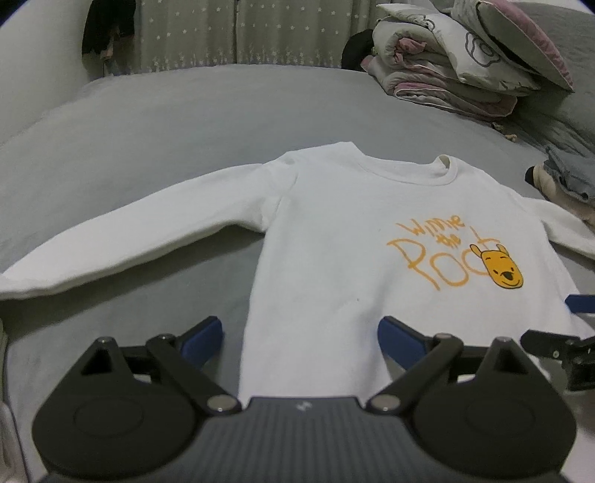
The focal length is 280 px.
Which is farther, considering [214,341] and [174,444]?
[214,341]

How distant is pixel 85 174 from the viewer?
0.265m

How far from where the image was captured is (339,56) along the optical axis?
177.4 cm

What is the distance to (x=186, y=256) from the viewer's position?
0.186 m

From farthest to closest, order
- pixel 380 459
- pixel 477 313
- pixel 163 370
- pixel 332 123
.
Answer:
pixel 332 123 → pixel 477 313 → pixel 163 370 → pixel 380 459

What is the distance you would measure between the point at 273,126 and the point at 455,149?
323 millimetres

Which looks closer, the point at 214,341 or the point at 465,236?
the point at 214,341

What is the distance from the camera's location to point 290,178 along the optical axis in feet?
0.805

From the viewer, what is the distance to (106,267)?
0.146 meters

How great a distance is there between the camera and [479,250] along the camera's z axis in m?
0.218

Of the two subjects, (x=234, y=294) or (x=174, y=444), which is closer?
(x=174, y=444)

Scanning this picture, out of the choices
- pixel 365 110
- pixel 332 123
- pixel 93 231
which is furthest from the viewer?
pixel 365 110

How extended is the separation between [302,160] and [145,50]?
2.394 meters

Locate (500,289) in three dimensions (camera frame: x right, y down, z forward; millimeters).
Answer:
(159, 25, 184)

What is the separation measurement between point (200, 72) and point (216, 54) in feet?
4.033

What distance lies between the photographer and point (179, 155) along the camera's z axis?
11.83 inches

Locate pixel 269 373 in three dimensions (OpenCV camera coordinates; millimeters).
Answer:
(-17, 56, 126)

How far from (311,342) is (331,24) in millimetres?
2364

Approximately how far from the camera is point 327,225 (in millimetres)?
206

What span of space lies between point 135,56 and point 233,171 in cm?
241.2

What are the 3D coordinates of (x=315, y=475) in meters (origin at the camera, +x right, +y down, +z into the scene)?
(0.002, 0.038, 0.038)

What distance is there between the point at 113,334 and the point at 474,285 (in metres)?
0.251

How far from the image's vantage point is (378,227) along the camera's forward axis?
0.716 feet
